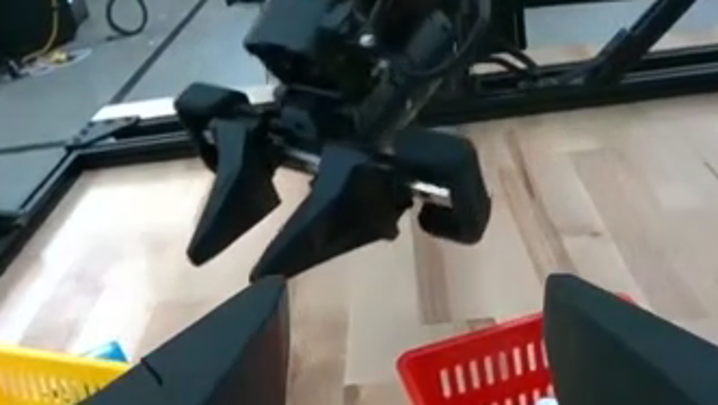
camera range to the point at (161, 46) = 4.120 metres
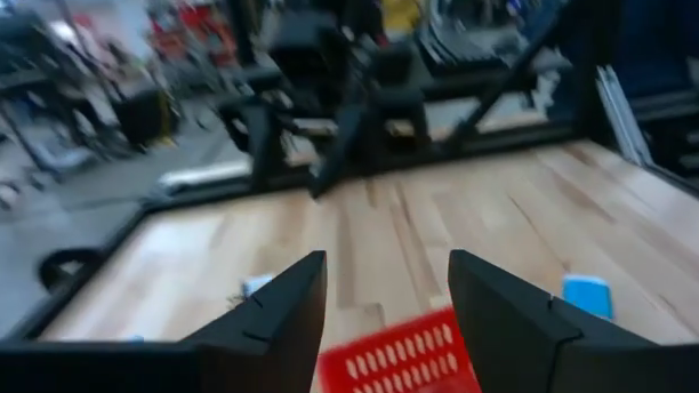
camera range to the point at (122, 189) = 3.178 metres
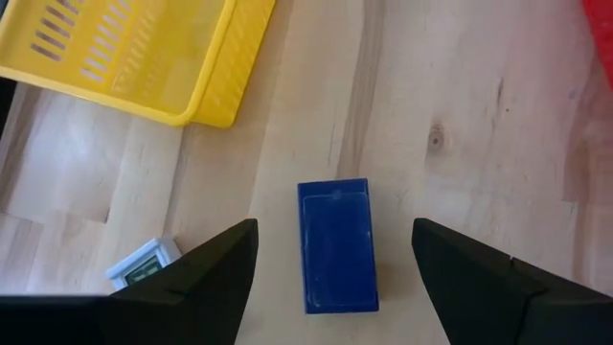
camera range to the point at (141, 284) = 0.062 metres
